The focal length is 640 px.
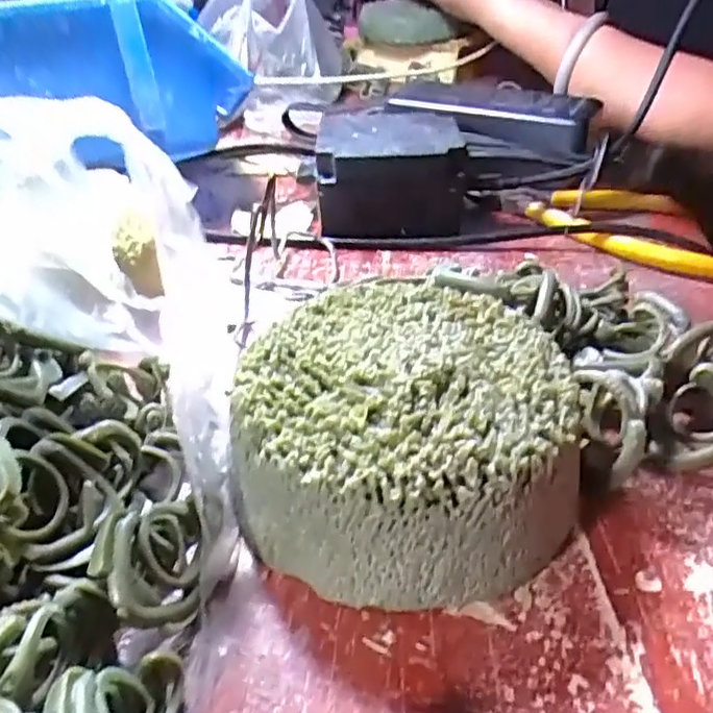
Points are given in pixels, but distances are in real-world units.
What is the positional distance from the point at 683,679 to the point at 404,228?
0.813ft

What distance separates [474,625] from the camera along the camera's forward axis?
170 mm

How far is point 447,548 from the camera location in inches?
6.44

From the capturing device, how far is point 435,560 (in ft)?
0.54

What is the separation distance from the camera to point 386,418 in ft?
0.56

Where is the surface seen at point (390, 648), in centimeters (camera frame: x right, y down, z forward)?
(0.9, 7.5, 16.6)

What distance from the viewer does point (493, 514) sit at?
0.531 feet

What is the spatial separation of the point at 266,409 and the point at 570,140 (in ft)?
0.91

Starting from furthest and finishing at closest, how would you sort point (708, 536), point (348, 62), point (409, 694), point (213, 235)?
point (348, 62) > point (213, 235) > point (708, 536) > point (409, 694)

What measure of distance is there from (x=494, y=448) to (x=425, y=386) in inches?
1.08

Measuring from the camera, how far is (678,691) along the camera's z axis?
0.15m

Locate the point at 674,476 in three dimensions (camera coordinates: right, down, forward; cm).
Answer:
(10.3, 3.9, 20.9)

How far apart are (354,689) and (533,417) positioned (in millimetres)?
83

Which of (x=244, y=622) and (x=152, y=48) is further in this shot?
(x=152, y=48)

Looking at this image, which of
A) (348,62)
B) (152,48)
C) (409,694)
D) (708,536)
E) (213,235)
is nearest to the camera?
(409,694)

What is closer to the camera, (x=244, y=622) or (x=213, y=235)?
(x=244, y=622)

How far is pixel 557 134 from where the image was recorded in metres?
0.37

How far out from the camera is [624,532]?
193mm

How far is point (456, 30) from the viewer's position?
0.58 m

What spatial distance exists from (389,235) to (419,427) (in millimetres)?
200

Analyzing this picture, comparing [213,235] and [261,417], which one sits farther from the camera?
[213,235]

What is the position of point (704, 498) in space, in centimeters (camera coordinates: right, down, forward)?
(10.9, 4.4, 20.2)

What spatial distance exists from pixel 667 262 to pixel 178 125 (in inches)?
10.25
